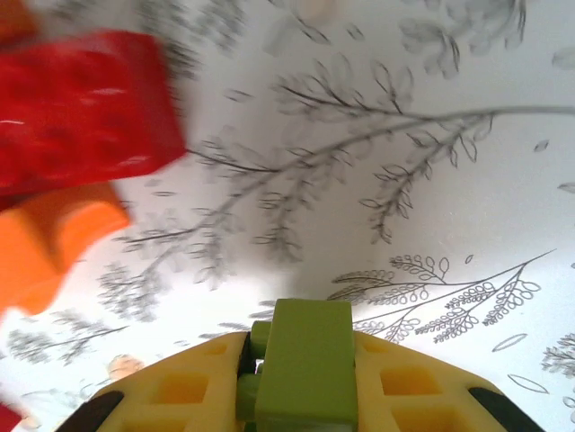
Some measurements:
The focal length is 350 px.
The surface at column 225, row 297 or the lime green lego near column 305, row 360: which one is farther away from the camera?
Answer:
surface at column 225, row 297
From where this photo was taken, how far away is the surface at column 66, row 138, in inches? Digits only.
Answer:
3.2
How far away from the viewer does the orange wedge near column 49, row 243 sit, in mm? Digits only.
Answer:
82
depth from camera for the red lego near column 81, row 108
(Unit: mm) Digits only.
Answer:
78
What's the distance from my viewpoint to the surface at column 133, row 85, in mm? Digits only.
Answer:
76
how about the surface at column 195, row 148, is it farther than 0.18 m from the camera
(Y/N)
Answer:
N
